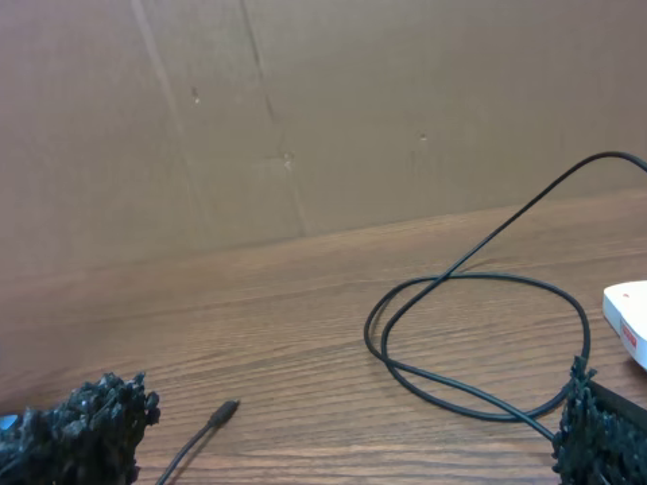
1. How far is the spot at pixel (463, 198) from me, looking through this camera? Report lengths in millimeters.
around 602 millimeters
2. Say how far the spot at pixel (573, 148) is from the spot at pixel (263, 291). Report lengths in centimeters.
around 44.1 centimeters
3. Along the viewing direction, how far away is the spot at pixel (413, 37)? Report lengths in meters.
around 0.529 meters
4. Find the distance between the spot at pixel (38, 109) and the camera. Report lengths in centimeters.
around 66.0 centimeters
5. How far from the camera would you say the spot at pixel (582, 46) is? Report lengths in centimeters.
around 49.8 centimeters
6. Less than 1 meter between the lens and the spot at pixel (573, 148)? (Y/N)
Y
